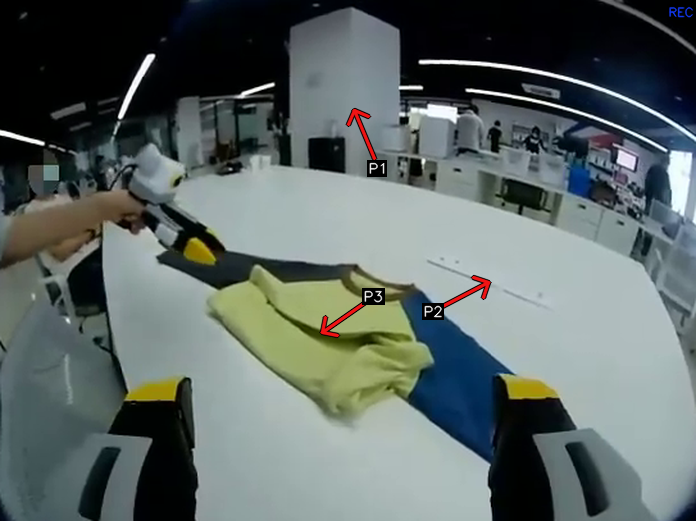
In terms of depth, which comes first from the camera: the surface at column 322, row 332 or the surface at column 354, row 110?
The surface at column 322, row 332.
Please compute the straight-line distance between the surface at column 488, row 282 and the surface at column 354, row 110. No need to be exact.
Around 2756 millimetres.
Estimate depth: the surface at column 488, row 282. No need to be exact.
Around 484 millimetres.
